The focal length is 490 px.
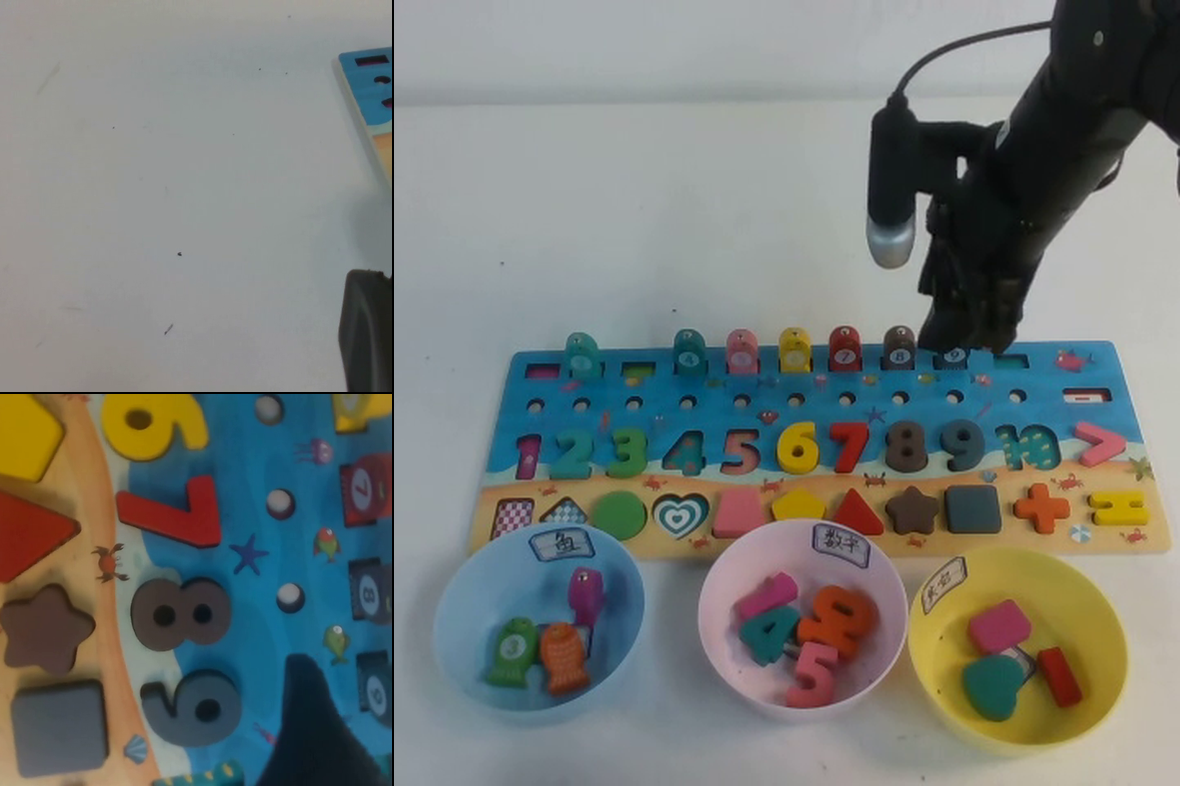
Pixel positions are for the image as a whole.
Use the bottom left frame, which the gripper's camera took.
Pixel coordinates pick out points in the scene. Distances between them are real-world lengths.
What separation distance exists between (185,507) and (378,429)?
3.36 inches

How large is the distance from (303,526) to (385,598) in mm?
45

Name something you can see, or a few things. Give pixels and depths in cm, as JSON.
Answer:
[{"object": "dark brown fish", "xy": [387, 594], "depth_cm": 17.7}]

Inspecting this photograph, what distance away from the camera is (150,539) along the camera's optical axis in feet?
0.64

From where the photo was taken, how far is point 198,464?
0.20 m

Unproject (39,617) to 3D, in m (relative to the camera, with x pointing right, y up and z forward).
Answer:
(-0.059, -0.010, 0.189)

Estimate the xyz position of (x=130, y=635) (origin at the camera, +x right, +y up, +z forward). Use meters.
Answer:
(-0.026, -0.018, 0.195)

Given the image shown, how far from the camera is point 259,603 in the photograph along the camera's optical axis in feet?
0.66

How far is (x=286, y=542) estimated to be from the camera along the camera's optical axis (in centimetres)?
20.1

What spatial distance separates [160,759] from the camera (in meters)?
0.20

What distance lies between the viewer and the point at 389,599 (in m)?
0.17

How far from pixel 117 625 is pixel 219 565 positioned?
4.7 cm

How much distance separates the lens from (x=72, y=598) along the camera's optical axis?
0.631 ft

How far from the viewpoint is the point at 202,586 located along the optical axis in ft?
0.63

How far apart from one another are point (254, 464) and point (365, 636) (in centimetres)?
8.5
